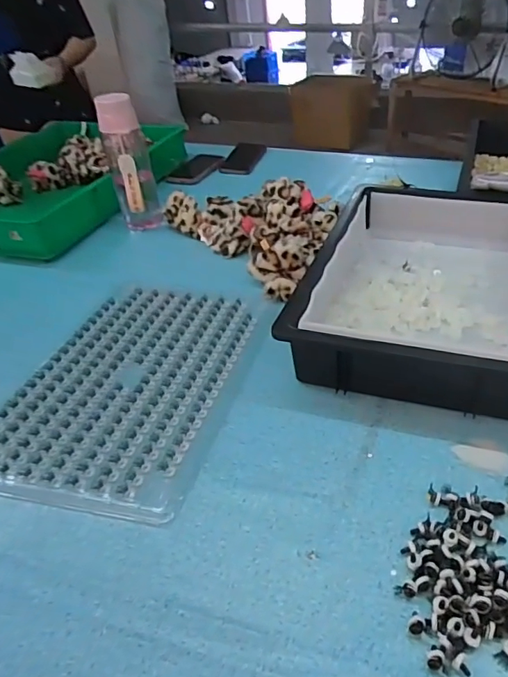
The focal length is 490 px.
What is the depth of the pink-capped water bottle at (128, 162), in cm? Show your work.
Opposite edges: (111, 92), (145, 230)
Actual span ~ 26.4 cm
Span in pixels = sqrt((145 - 111)**2 + (230 - 92)**2) = 142 px
Distance from the camera = focal length * actual span / span in pixels = 490 * 26.4 / 142 = 91.1 cm
